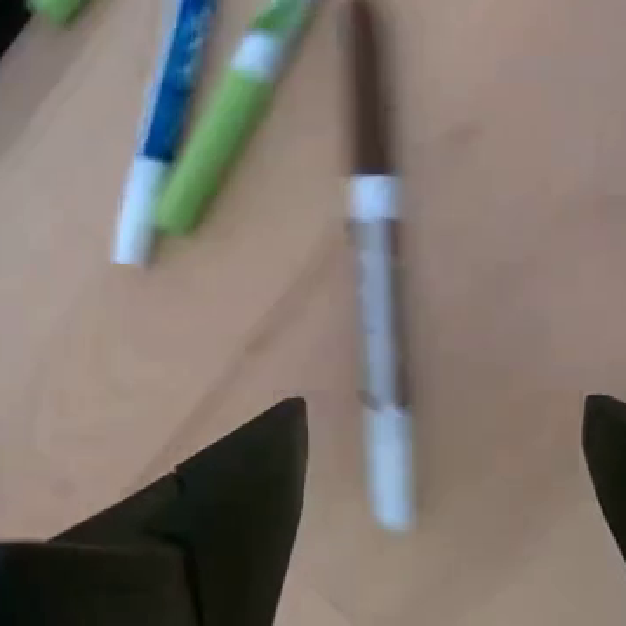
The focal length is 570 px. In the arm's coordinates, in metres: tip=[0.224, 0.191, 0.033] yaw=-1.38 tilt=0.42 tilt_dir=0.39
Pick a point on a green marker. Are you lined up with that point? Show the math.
Green marker: pixel (226, 129)
Where the gripper would land: (441, 401)
Offset right in the picture ≈ -0.055 m
Offset up in the picture ≈ 0.072 m
Picture right, in the arm's axes = (cos(yaw), sin(yaw)) = (cos(-1.38), sin(-1.38)) = (0.190, -0.982)
Picture up, in the arm's axes = (-sin(yaw), cos(yaw)) = (0.982, 0.190)
Move = offset right × picture right + offset up × picture up = -0.055 × (0.190, -0.982) + 0.072 × (0.982, 0.190) = (0.060, 0.068) m
Target = tip + move = (0.224, 0.191) + (0.060, 0.068) = (0.284, 0.259) m
Distance to move = √(0.060² + 0.068²) = 0.091 m
Lined up (within 0.02 m)? 0.091 ≥ 0.02, so no
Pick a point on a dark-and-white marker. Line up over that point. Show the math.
Dark-and-white marker: pixel (376, 313)
Where the gripper would land: (441, 401)
Offset right in the picture ≈ -0.017 m
Offset up in the picture ≈ 0.023 m
Picture right, in the arm's axes = (cos(yaw), sin(yaw)) = (cos(-1.38), sin(-1.38)) = (0.190, -0.982)
Picture up, in the arm's axes = (-sin(yaw), cos(yaw)) = (0.982, 0.190)
Move = offset right × picture right + offset up × picture up = -0.017 × (0.190, -0.982) + 0.023 × (0.982, 0.190) = (0.019, 0.021) m
Target = tip + move = (0.224, 0.191) + (0.019, 0.021) = (0.243, 0.212) m
Distance to move = √(0.019² + 0.021²) = 0.028 m
Lined up already (within 0.02 m)? 0.028 ≥ 0.02, so no
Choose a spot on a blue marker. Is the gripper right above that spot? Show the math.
Blue marker: pixel (162, 120)
Where the gripper would land: (441, 401)
Offset right in the picture ≈ -0.072 m
Offset up in the picture ≈ 0.074 m
Picture right, in the arm's axes = (cos(yaw), sin(yaw)) = (cos(-1.38), sin(-1.38)) = (0.190, -0.982)
Picture up, in the arm's axes = (-sin(yaw), cos(yaw)) = (0.982, 0.190)
Move = offset right × picture right + offset up × picture up = -0.072 × (0.190, -0.982) + 0.074 × (0.982, 0.190) = (0.059, 0.085) m
Target = tip + move = (0.224, 0.191) + (0.059, 0.085) = (0.283, 0.276) m
Distance to move = √(0.059² + 0.085²) = 0.103 m
Lined up (within 0.02 m)? 0.103 ≥ 0.02, so no
